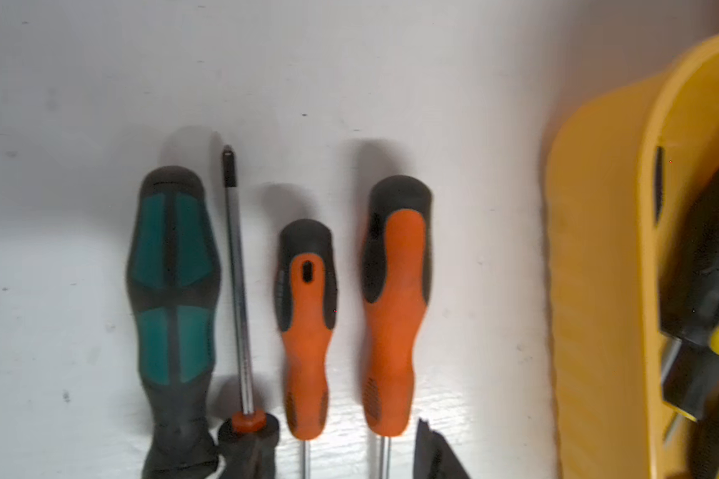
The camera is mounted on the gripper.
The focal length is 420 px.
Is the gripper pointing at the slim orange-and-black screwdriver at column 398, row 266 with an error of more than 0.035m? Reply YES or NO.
NO
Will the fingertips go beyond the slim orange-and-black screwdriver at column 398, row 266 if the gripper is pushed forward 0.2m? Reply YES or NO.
YES
